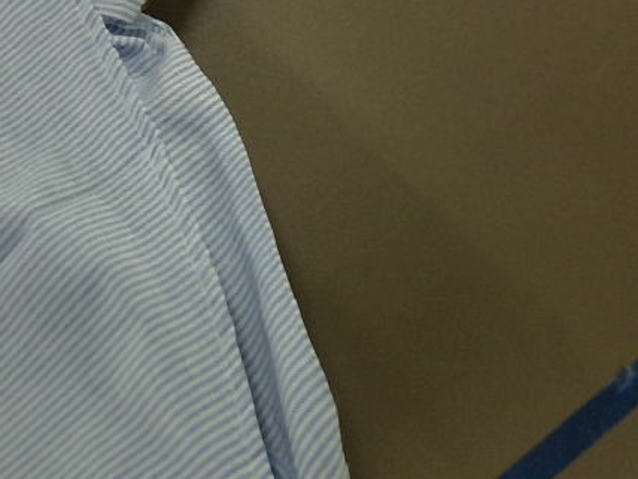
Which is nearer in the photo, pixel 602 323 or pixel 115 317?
pixel 115 317

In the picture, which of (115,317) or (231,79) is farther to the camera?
(231,79)

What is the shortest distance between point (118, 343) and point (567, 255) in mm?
140

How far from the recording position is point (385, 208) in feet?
0.74

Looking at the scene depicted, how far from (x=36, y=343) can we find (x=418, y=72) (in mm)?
149

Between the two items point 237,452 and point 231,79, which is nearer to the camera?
point 237,452

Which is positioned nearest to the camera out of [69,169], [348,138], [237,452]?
[237,452]

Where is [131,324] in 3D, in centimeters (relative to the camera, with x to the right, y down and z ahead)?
(-5.3, 2.4, 19.3)

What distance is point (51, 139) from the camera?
0.698 ft

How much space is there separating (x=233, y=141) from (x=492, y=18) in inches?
3.91

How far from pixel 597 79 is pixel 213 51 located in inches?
5.06

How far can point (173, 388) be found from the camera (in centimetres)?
18.9

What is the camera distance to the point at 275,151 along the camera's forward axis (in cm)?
22.9

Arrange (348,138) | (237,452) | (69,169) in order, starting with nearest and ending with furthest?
1. (237,452)
2. (69,169)
3. (348,138)

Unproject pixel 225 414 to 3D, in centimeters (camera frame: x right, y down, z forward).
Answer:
(-2.5, 4.7, 18.7)

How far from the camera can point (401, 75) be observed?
232 millimetres

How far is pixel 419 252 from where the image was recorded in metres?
0.22

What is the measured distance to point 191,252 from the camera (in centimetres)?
19.6

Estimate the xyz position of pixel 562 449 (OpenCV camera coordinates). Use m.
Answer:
(0.072, 0.063, 0.216)

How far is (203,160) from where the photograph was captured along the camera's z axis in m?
0.21

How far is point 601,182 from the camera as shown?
0.23 metres

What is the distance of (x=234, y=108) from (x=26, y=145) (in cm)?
6.9

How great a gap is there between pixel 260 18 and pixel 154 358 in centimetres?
12.1
